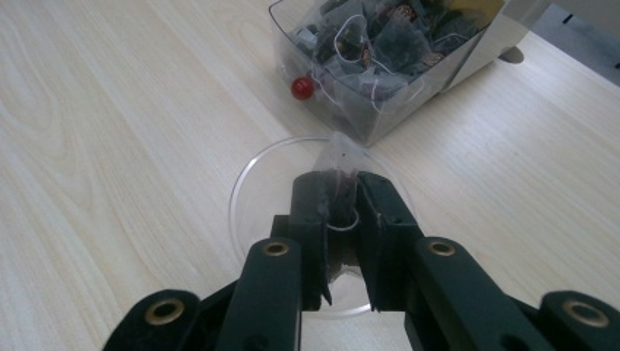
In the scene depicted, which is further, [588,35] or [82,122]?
[588,35]

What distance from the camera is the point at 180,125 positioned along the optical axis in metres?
0.245

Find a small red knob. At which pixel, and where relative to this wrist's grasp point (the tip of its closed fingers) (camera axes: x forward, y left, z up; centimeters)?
[303,88], offset (12.4, 1.3, 7.1)

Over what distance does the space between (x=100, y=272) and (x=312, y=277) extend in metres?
0.165

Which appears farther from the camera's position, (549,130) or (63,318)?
(549,130)

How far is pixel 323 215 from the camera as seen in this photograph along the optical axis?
0.082 meters

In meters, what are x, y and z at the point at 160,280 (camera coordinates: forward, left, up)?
(0.185, 0.087, -0.061)

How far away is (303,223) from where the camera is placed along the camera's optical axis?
79 mm

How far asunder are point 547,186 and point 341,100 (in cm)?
20.0

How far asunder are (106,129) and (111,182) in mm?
47

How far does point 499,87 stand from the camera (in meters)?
0.340

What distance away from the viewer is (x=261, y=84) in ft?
0.924

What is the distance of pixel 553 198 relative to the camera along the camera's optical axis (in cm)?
26.9

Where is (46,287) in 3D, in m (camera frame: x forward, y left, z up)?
(0.175, 0.146, -0.062)

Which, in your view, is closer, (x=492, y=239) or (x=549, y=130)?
(x=492, y=239)

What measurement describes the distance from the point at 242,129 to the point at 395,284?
0.199 metres

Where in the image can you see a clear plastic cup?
[252,182]

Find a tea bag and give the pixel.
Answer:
[337, 176]

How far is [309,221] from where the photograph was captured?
0.260 feet

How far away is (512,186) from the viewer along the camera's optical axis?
0.878 ft
